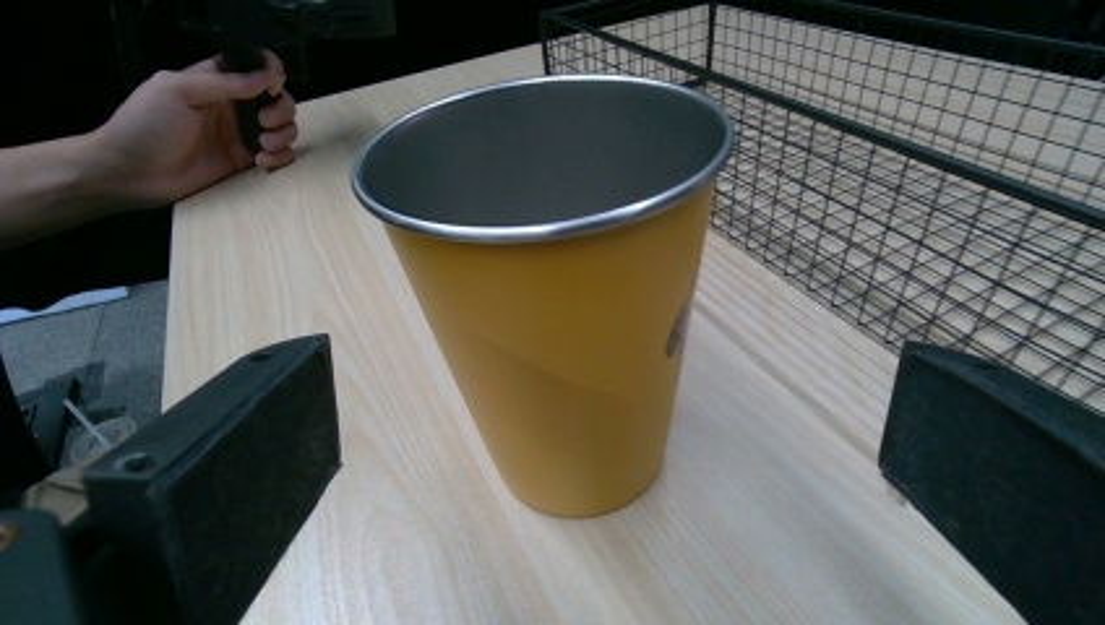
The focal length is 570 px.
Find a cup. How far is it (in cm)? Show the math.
Position in the image: (535, 186)
Edge pixels: (482, 432), (560, 76)
Size in pixels = sqrt((560 - 482)^2 + (432 - 76)^2) = 364 px
Actual size: about 10.4 cm
Distance from the camera = focal length * actual size / size in pixels = 570 * 10.4 / 364 = 16.3 cm
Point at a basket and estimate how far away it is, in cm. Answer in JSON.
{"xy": [926, 160], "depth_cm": 17.4}
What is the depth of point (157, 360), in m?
1.339
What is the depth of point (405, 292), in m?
0.282
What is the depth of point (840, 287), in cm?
25.0
